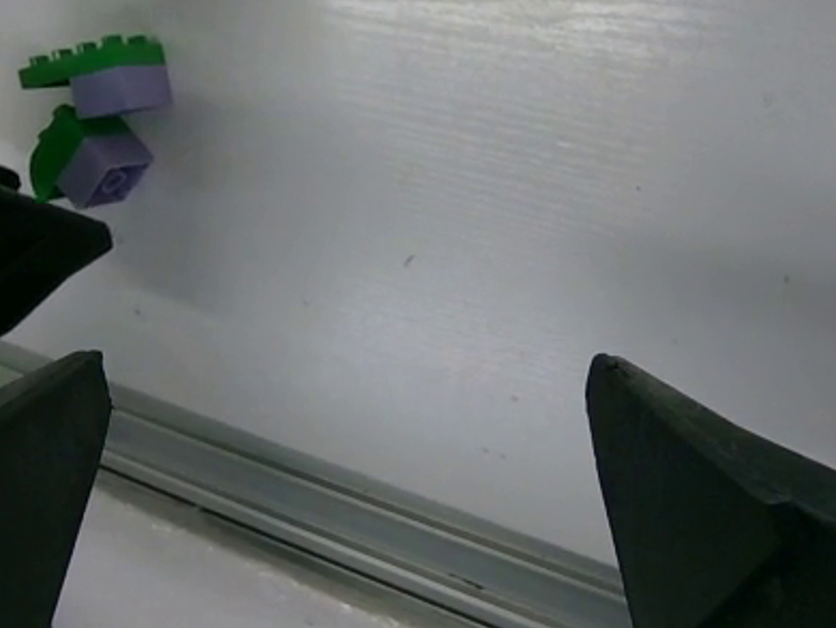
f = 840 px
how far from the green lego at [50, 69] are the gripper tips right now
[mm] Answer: 299 millimetres
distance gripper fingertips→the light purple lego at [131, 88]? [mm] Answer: 269 millimetres
